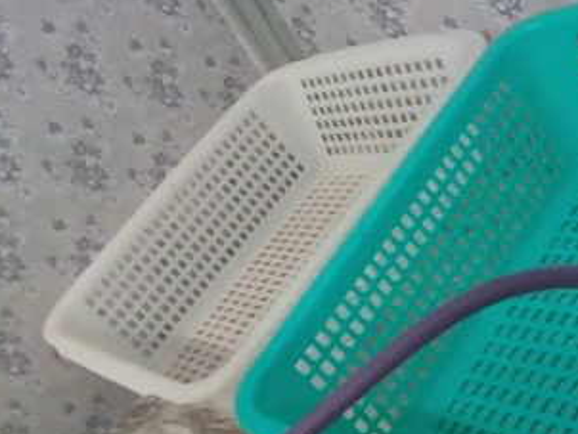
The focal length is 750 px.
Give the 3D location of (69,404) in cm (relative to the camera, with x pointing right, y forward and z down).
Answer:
(-20.7, 67.5, 17.7)

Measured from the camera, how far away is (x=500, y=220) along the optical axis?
521mm

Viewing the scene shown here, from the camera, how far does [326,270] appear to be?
0.450 metres

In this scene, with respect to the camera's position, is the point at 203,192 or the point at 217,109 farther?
the point at 217,109

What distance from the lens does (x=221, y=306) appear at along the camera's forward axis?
67.4cm

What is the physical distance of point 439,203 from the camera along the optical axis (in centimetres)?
49.3

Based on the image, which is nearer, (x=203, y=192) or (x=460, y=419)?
(x=460, y=419)

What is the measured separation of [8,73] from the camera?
635 millimetres

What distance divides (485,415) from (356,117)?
33.8 cm

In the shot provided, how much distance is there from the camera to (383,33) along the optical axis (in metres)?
0.729

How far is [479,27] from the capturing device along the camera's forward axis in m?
0.662

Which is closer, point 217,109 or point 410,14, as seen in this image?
point 410,14

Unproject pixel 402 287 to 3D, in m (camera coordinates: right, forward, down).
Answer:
(0.069, 0.470, 0.044)

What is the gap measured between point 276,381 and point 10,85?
0.386 metres

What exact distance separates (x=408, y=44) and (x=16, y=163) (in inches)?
13.41

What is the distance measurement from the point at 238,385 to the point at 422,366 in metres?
0.127

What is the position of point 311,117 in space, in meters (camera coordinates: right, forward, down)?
(0.019, 0.741, -0.094)

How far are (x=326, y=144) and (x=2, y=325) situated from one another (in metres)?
0.350

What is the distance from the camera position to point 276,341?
0.422 m

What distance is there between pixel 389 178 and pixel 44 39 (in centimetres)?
35.0

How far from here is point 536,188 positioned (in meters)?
0.542

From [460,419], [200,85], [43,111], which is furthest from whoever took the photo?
[200,85]

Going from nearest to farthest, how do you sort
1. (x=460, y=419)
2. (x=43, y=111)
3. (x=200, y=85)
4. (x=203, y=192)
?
(x=460, y=419) < (x=43, y=111) < (x=203, y=192) < (x=200, y=85)
